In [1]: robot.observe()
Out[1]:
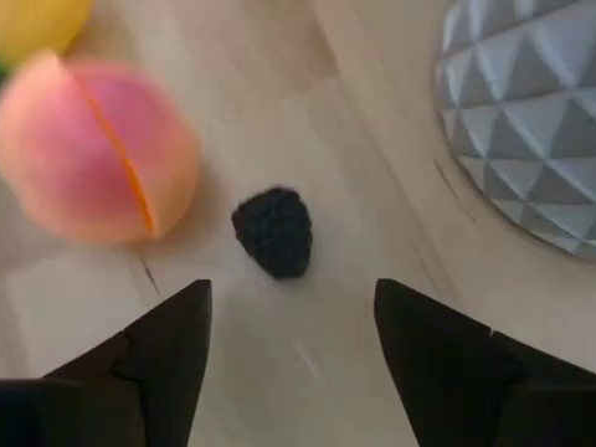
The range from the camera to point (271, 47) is 15 cm.
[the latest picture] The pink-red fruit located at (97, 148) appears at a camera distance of 10 cm.
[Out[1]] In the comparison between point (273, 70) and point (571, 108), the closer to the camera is point (571, 108).
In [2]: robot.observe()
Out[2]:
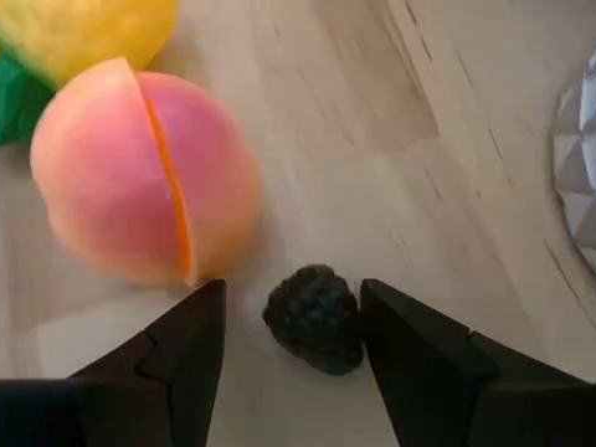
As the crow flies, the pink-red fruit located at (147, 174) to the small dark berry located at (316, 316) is 5 cm.
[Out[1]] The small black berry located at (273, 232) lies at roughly 12 cm from the camera.
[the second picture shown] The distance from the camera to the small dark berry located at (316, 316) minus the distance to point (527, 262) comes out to -2 cm.
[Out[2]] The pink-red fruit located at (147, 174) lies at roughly 8 cm from the camera.
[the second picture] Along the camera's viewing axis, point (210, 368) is 8 cm out.
